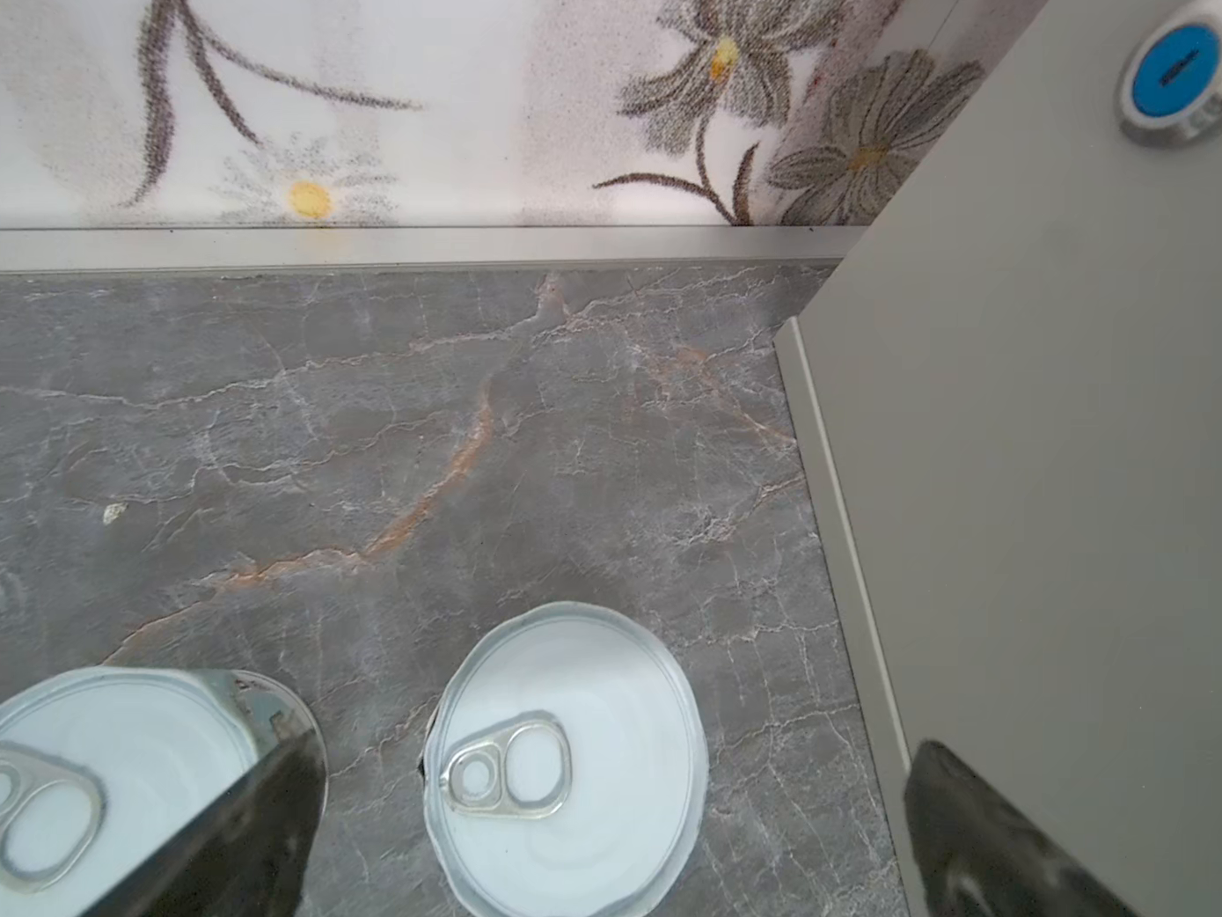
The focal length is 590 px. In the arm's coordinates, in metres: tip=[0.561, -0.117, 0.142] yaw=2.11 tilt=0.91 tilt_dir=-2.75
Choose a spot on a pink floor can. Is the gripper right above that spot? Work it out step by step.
Pink floor can: at (562, 783)
Spot straight below the gripper: (557, 747)
Offset right in the image: about 0.001 m
Offset up in the image: about -0.008 m
Image right, in the arm's axes = (cos(yaw), sin(yaw)) = (cos(2.11), sin(2.11)) = (-0.513, 0.858)
Image up, in the arm's axes = (-sin(yaw), cos(yaw)) = (-0.858, -0.513)
Move = offset right * image right + offset up * image up = 0.001 * (-0.513, 0.858) + (-0.008) * (-0.858, -0.513) = (0.006, 0.005) m
Goal = tip + move = (0.561, -0.117) + (0.006, 0.005) = (0.567, -0.112) m
Length of the move = sqrt(0.006^2 + 0.005^2) = 0.008 m
Lined up (within 0.02 m)? 0.008 < 0.02, so yes
